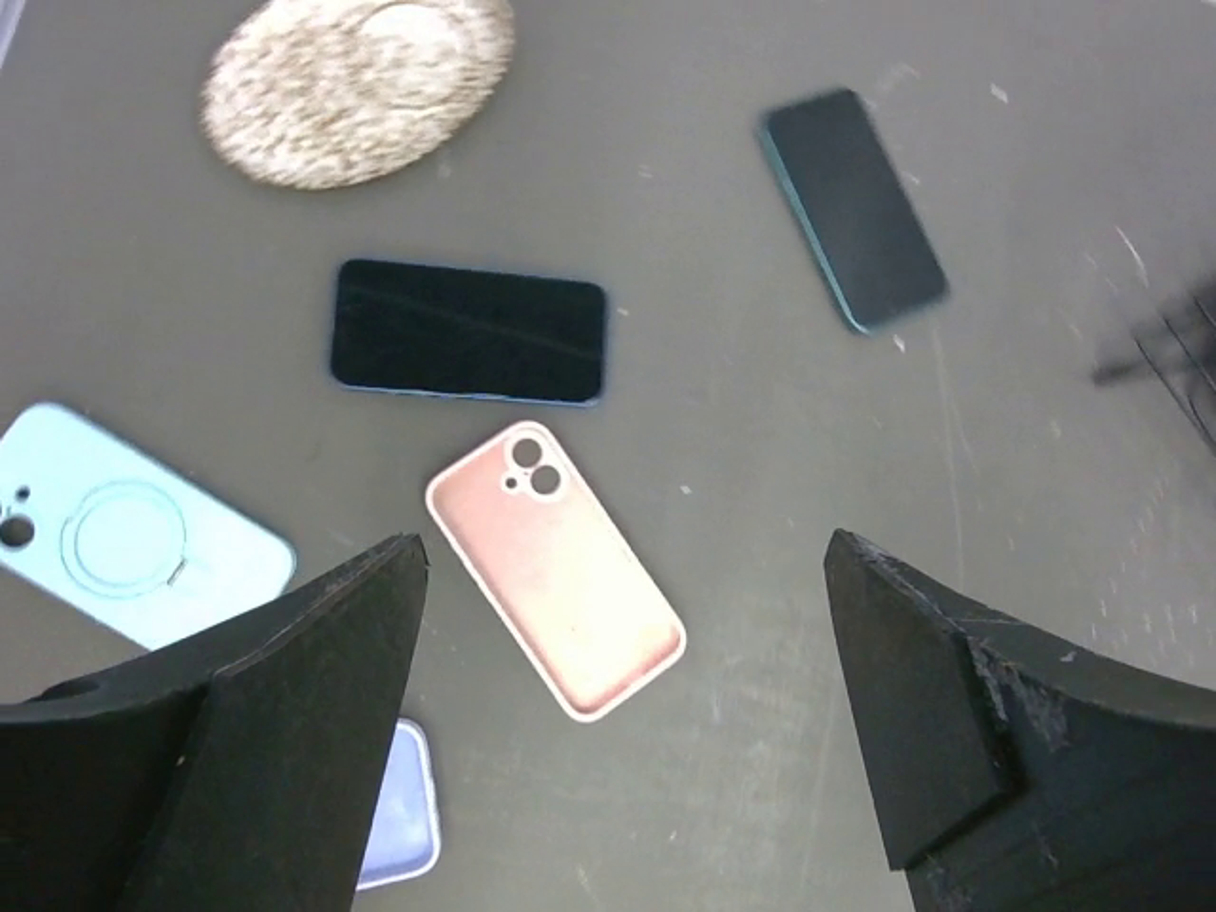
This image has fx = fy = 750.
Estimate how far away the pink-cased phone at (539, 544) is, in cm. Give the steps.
True size ≈ 15.5 cm
Endpoints: (475, 451), (639, 689)
Size in the image = sqrt((639 - 475)^2 + (689 - 451)^2) = 289 px
Depth = focal length * true size / size in the image = 750 * 15.5 / 289 = 40.2 cm
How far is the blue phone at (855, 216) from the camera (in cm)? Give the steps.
True size ≈ 14.3 cm
Endpoints: (801, 102), (902, 314)
Size in the image = sqrt((902 - 801)^2 + (314 - 102)^2) = 235 px
Depth = focal length * true size / size in the image = 750 * 14.3 / 235 = 45.6 cm
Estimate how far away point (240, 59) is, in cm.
40.1
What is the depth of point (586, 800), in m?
0.39
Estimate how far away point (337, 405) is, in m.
0.39
